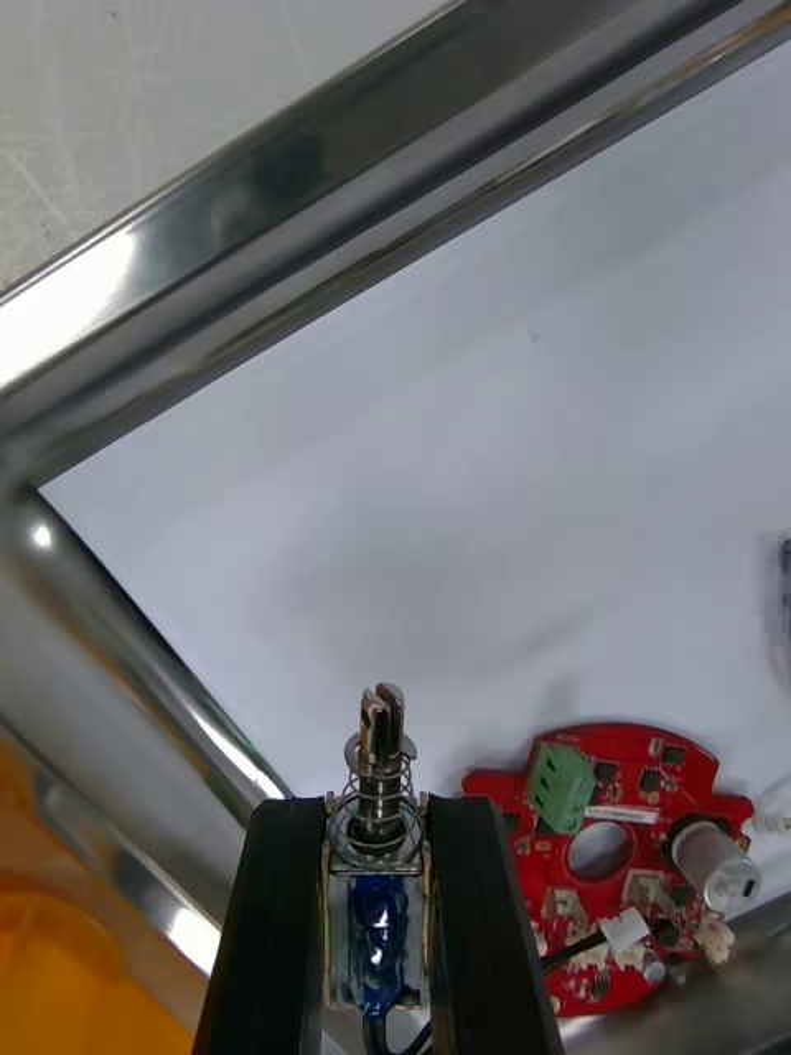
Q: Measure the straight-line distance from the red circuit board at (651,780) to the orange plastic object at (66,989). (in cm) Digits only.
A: 15.9
